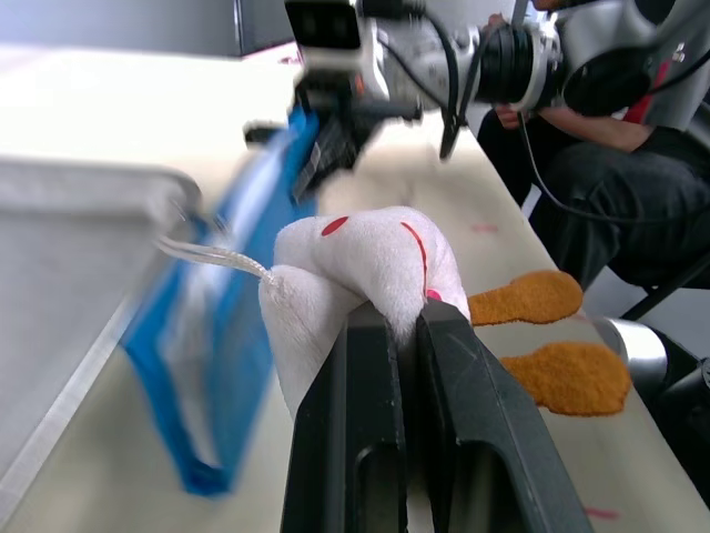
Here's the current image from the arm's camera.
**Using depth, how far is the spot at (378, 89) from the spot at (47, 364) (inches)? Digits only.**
9.0

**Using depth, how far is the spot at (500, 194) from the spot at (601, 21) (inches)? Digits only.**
5.4

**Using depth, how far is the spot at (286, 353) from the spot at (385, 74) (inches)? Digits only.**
9.1

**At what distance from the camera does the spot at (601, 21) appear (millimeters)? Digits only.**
305

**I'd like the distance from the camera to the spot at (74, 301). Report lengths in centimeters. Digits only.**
23.5

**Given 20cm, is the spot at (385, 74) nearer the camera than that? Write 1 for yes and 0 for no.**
0

